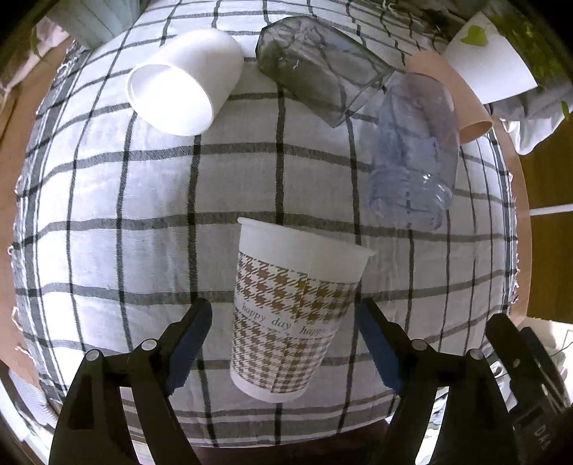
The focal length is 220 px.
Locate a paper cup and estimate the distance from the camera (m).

(292, 318), 0.089 m

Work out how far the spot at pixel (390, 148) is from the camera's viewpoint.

~0.124 m

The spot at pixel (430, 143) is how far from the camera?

~0.112 m

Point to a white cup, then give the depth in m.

(183, 82), 0.087 m

